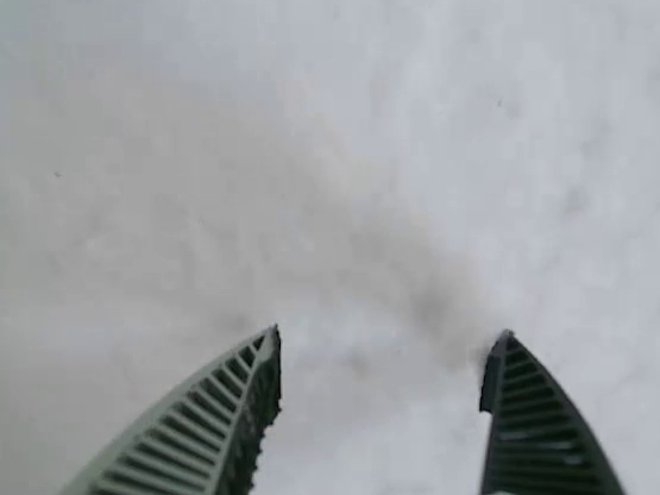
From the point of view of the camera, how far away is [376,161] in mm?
122

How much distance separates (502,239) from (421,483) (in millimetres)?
68

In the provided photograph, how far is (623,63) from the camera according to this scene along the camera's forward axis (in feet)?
0.380

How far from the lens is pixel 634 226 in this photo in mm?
124

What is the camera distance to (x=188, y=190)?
12.4 centimetres

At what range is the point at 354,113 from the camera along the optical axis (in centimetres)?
11.9

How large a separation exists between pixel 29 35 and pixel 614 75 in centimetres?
12.6

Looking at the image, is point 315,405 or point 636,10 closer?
point 636,10

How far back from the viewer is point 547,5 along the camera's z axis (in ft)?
0.372

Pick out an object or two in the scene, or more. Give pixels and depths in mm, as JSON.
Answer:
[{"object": "bench", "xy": [290, 144], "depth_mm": 121}]

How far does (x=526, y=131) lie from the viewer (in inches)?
4.71

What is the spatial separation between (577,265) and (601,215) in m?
0.012

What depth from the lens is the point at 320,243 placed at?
127 millimetres

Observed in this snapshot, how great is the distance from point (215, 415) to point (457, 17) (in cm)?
9.3

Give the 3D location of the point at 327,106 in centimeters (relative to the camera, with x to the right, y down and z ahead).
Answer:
(-0.1, -3.1, 11.9)

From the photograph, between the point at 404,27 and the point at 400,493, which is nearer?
the point at 404,27

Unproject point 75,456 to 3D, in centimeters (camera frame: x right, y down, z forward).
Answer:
(-6.8, 5.6, 14.2)
